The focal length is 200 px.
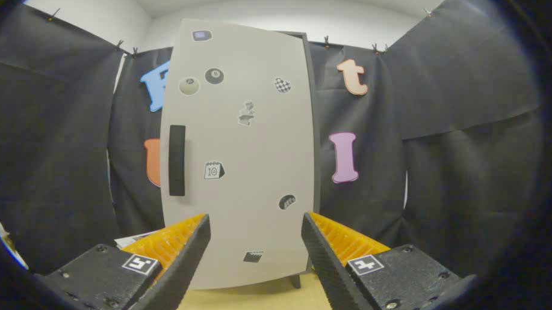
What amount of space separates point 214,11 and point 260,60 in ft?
6.266

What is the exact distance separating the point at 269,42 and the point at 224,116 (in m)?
0.284

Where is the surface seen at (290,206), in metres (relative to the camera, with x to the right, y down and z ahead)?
(0.037, 0.144, 0.463)

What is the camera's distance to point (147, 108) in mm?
956

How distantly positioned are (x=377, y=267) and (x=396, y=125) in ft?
4.251

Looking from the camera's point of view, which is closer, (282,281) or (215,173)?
(215,173)

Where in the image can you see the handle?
(177, 160)

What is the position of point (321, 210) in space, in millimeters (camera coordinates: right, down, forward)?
(263, 365, 1071)

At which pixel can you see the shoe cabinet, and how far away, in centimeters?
(238, 155), 40.4 centimeters

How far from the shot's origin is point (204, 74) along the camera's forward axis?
0.366 metres

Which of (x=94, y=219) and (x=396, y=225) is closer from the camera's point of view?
(x=94, y=219)

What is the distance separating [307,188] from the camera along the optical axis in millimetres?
489

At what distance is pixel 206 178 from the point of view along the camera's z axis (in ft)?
1.198

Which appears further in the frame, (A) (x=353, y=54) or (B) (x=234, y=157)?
(A) (x=353, y=54)

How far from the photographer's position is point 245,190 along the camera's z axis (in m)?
0.409

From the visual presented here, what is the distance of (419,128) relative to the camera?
3.090 ft

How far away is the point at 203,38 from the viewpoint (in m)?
0.361

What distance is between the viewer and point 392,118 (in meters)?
1.104

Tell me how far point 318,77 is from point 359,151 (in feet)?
1.847
